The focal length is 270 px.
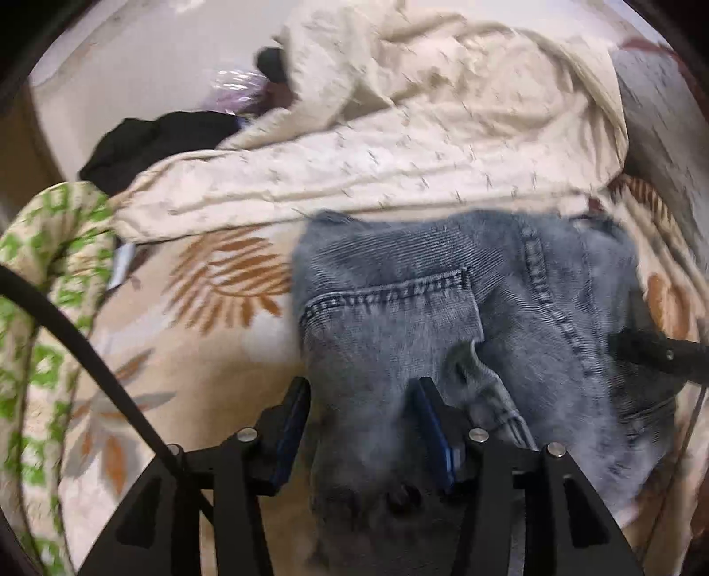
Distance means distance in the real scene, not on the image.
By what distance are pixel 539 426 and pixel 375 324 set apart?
0.081 meters

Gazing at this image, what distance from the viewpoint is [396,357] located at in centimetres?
11.2

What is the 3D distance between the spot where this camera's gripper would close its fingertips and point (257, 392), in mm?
67

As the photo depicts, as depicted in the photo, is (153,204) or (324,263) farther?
(153,204)

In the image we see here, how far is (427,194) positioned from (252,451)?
0.254 meters

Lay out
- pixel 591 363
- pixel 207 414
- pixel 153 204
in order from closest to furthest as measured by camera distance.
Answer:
pixel 591 363 → pixel 207 414 → pixel 153 204

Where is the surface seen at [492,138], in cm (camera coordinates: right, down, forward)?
(17.9, -23.4, 28.0)

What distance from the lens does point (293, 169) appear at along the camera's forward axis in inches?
10.25

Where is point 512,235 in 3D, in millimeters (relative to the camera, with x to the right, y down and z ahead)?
(85, -43, 129)

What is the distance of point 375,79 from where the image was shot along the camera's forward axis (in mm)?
251

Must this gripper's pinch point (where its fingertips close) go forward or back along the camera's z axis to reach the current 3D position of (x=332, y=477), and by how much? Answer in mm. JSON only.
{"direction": "back", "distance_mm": 41}

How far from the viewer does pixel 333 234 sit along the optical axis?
0.500 ft

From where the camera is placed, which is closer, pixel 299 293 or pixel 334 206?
pixel 299 293

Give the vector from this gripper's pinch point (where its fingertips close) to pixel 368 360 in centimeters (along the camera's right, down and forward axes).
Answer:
(0.4, -1.5, -2.0)

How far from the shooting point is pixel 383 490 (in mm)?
85

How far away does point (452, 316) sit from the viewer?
118 mm

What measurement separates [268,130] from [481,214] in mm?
274

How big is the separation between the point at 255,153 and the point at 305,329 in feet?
0.867

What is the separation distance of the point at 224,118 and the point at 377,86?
232 millimetres

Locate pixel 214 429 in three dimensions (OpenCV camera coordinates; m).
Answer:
(-0.088, 0.071, 0.136)

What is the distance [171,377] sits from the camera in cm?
15.5

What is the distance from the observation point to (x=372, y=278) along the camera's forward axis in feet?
0.401

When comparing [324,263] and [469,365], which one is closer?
[469,365]

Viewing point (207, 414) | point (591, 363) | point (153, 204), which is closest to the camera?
point (591, 363)

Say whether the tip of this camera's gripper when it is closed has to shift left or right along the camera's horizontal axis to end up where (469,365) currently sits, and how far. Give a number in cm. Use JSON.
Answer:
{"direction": "right", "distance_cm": 4.7}

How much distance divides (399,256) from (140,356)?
8.19 inches

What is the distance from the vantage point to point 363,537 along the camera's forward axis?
74 mm
